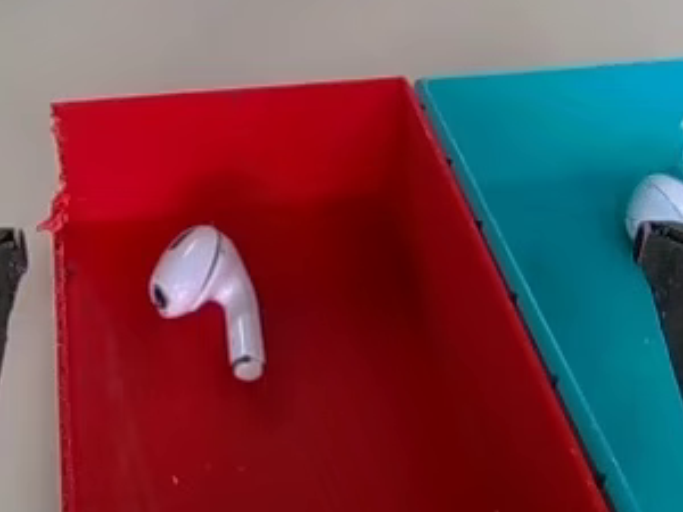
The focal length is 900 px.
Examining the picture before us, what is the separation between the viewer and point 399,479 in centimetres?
17.8

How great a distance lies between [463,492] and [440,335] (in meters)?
0.035

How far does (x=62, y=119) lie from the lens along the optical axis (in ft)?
0.619

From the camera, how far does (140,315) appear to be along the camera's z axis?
209mm

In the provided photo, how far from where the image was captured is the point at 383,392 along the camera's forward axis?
0.632ft

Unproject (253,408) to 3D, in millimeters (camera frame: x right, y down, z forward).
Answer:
(-19, 32, 192)

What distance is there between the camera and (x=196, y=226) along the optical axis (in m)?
0.212

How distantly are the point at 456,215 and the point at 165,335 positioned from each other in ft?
0.233

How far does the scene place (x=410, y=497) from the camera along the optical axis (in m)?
0.175

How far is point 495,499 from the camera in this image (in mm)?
173

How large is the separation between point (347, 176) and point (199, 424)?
0.227ft

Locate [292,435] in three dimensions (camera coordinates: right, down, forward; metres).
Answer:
(-0.010, 0.036, 0.185)

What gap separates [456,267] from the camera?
19.1cm

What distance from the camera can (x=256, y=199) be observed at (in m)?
0.221

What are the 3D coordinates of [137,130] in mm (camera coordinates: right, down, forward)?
(-45, -28, 195)
